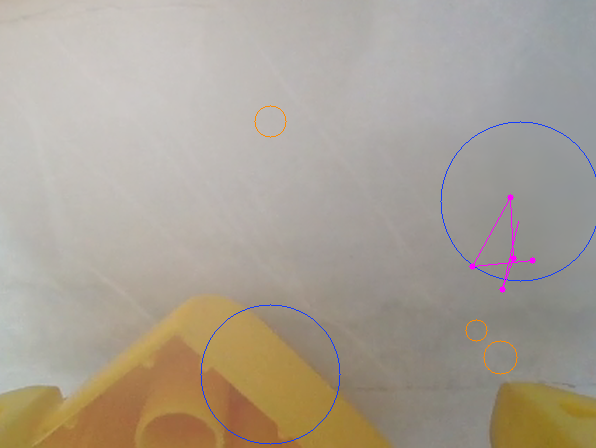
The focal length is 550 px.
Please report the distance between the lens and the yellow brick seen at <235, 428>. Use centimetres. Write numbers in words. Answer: eight centimetres
